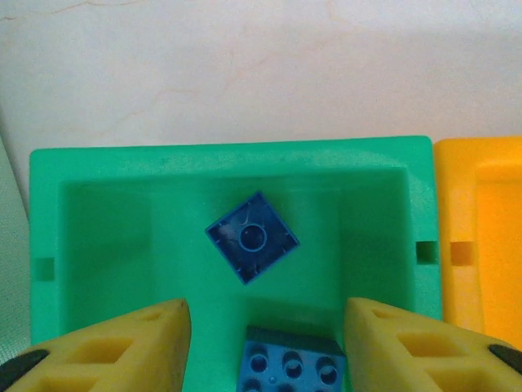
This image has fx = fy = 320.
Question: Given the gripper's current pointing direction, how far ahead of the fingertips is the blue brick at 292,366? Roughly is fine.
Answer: approximately 3 centimeters

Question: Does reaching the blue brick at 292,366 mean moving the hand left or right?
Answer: right

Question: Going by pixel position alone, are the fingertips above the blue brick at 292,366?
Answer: yes

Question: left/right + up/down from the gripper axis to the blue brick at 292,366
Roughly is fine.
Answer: right: 1 centimeter, down: 6 centimeters

